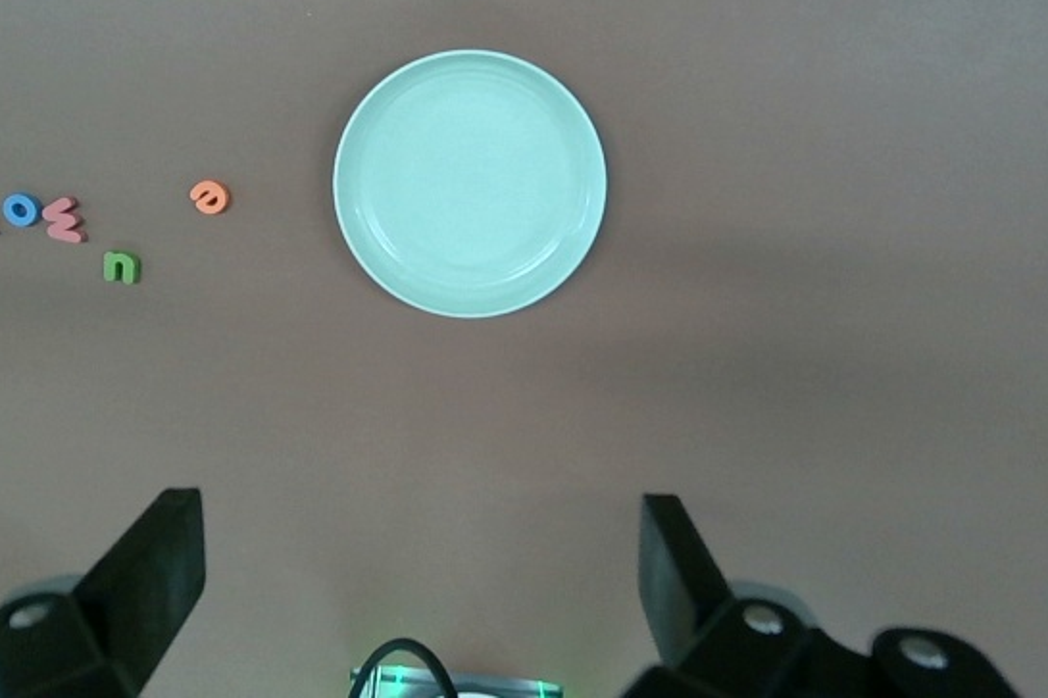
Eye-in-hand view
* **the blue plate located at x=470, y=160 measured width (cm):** 19.8
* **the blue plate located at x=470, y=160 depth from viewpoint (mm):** 558
